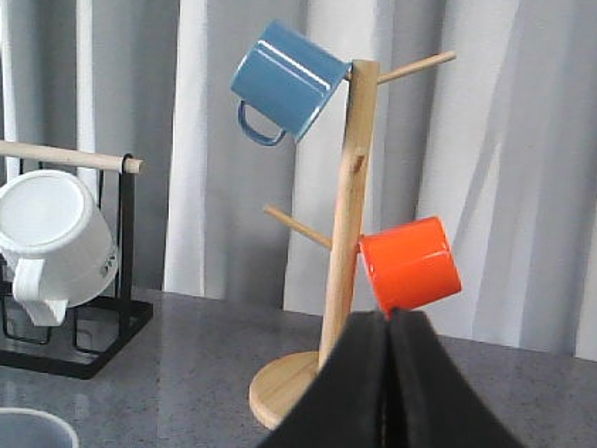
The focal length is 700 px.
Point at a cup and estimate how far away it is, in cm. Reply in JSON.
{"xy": [285, 75], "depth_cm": 50.6}
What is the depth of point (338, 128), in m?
0.703
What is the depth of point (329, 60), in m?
0.525
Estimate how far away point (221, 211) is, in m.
0.755
